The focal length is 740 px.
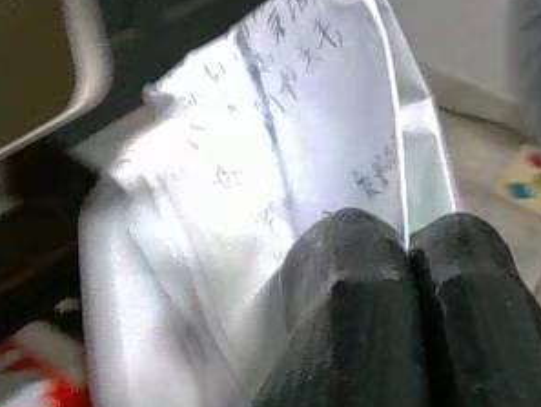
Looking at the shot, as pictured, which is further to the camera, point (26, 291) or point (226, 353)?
point (26, 291)

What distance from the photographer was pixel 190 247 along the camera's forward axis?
0.392ft

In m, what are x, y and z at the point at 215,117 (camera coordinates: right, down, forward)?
(-0.009, -0.015, 0.128)

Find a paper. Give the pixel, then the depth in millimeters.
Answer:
(252, 205), 122 millimeters

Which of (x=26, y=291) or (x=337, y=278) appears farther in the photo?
(x=26, y=291)

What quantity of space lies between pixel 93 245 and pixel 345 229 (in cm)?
5.0

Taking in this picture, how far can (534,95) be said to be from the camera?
1.359ft

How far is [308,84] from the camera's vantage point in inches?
4.87

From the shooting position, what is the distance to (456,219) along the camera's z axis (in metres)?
0.10

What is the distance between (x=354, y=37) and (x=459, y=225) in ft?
0.12

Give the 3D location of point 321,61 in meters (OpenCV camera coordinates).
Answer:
(0.009, -0.024, 0.122)

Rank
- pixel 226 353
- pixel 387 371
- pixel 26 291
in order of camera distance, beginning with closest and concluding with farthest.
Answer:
1. pixel 387 371
2. pixel 226 353
3. pixel 26 291

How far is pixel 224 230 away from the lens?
12.0 cm

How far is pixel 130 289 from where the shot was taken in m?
0.12

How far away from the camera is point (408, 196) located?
0.12 metres

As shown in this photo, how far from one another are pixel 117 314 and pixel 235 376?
0.02 m

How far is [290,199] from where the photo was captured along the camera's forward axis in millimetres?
121
